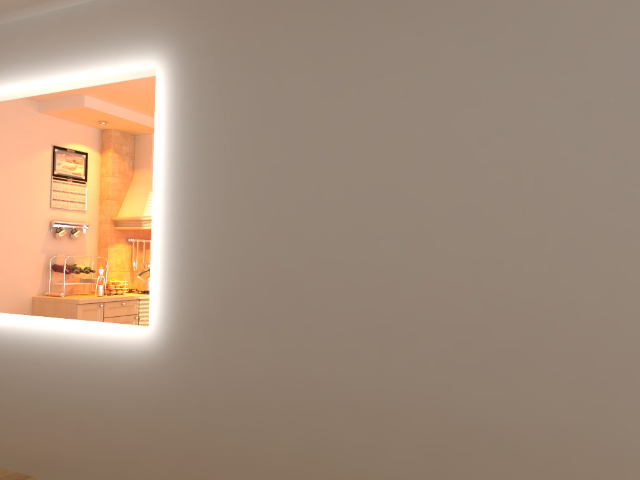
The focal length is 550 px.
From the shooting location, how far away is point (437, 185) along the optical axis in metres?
2.21

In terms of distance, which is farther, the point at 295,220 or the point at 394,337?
the point at 295,220

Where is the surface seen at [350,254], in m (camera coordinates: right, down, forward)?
(0.13, 0.06, 2.37)

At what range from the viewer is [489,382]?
2.10m

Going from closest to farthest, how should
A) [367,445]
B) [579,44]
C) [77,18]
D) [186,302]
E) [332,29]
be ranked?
[579,44] → [367,445] → [332,29] → [186,302] → [77,18]

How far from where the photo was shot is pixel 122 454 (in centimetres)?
288

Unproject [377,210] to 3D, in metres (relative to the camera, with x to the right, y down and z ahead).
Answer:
(0.24, -0.12, 2.32)

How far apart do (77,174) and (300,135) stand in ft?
12.8

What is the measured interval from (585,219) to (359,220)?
2.85 ft

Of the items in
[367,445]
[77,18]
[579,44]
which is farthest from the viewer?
[77,18]

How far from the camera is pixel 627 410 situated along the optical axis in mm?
1898

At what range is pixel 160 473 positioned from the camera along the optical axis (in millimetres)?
2769

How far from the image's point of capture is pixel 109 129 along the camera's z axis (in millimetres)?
5826

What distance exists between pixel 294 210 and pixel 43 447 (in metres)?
2.06

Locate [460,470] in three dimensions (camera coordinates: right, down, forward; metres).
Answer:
(0.54, 0.89, 2.13)

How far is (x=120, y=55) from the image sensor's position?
300cm

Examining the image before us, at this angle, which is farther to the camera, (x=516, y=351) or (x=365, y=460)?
(x=365, y=460)

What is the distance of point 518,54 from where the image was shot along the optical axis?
6.89 feet

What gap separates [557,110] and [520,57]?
0.25 meters

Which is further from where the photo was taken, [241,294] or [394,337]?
[241,294]

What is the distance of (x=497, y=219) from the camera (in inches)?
83.1

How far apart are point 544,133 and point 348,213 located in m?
0.83

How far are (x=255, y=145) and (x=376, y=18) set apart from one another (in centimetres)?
78
